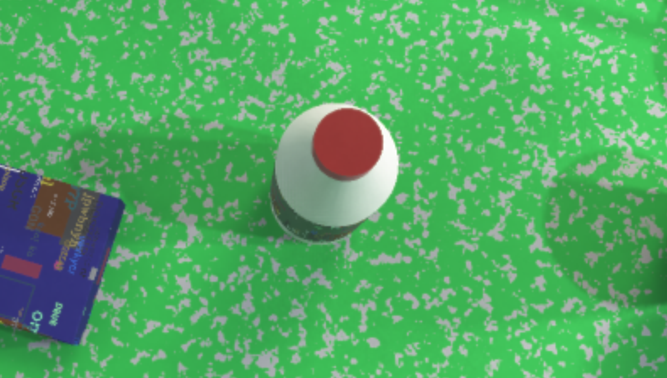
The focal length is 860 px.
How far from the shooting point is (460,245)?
522 mm

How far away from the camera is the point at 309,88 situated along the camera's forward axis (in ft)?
1.734

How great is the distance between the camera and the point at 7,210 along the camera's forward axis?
0.472 metres

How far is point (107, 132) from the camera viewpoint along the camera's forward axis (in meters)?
0.511

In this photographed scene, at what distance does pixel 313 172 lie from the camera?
0.389m

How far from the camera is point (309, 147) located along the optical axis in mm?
388

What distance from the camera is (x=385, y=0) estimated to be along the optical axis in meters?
0.543

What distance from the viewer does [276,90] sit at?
0.526m

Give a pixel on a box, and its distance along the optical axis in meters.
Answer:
(37, 253), 0.470 meters
